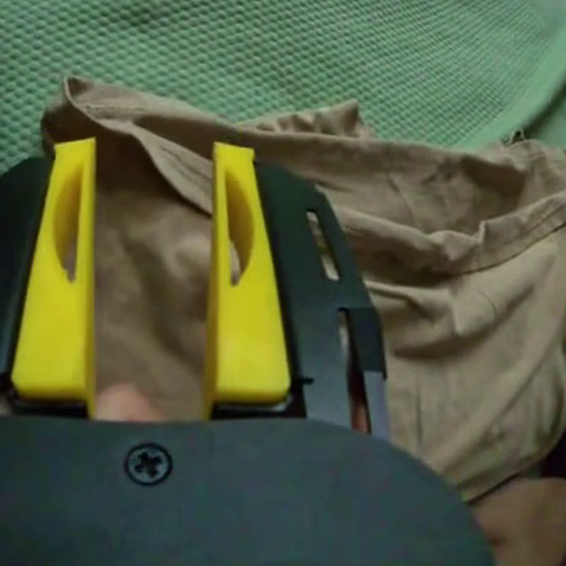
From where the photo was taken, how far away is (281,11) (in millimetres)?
320

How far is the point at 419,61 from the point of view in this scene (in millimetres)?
407

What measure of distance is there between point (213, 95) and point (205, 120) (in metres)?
0.042

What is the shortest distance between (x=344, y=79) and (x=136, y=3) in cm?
21.5

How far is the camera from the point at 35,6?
214 mm

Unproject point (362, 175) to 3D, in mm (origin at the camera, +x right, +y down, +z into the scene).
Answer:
(75, -93, 354)

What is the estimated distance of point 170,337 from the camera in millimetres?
299

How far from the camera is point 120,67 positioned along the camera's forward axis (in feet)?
0.841

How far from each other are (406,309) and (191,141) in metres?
0.265

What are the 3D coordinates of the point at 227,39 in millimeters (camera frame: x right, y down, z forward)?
(-39, -213, 299)

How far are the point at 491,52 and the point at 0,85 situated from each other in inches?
24.04

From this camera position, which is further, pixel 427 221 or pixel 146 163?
pixel 427 221

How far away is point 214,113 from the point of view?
0.972 ft

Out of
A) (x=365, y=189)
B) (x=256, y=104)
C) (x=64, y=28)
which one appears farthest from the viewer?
(x=365, y=189)

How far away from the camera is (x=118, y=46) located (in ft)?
0.835

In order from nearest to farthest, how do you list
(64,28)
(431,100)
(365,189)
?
(64,28) < (365,189) < (431,100)

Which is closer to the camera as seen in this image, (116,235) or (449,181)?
(116,235)

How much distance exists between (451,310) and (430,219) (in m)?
0.106

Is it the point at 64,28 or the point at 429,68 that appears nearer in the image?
the point at 64,28

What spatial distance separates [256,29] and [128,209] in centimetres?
20.8

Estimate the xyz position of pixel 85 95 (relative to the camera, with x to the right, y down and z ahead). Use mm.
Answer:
(-143, -136, 237)

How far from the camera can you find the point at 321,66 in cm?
34.7

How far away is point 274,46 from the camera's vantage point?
1.057 ft
